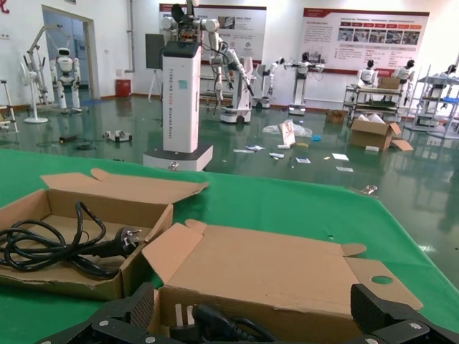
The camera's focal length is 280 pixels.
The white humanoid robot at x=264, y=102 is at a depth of 6.772 m.
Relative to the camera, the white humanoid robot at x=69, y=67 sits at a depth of 5.417 m.
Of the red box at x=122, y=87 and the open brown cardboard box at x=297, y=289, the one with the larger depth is the red box.
